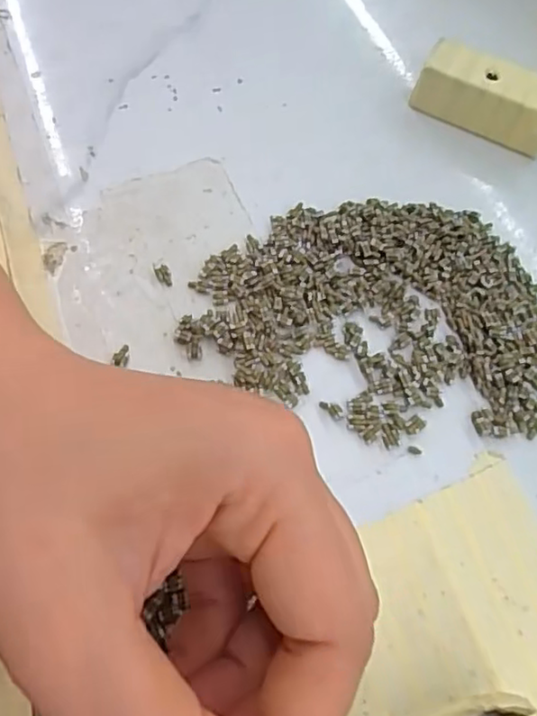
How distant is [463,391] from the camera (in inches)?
9.38

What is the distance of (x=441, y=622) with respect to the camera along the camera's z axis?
0.210 meters

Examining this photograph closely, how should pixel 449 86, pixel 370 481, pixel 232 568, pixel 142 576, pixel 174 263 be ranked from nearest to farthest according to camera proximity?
pixel 142 576
pixel 232 568
pixel 370 481
pixel 174 263
pixel 449 86

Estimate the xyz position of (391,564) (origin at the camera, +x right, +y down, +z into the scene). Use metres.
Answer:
(0.038, 0.064, 0.214)

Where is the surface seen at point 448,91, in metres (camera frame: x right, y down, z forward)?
(0.081, -0.124, 0.276)

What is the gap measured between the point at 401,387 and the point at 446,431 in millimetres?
22

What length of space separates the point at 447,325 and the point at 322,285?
51 millimetres

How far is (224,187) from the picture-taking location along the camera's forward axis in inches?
10.46

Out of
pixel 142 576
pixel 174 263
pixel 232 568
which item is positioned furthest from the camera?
pixel 174 263

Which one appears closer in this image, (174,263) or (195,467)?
(195,467)

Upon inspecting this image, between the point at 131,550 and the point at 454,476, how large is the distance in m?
0.136

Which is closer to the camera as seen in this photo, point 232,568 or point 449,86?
point 232,568

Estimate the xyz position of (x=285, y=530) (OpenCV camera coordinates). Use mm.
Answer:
(3, 33, 130)

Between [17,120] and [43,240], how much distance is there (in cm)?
6.9

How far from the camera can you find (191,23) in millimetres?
301

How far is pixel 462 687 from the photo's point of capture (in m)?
0.204

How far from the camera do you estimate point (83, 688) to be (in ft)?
0.371

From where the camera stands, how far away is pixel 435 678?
20.4 centimetres

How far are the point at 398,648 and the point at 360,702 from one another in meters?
0.019

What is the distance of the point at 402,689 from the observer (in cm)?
20.2

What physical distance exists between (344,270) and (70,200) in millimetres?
119

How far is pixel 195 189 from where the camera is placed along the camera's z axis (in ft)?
0.861

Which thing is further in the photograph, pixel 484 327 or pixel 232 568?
pixel 484 327
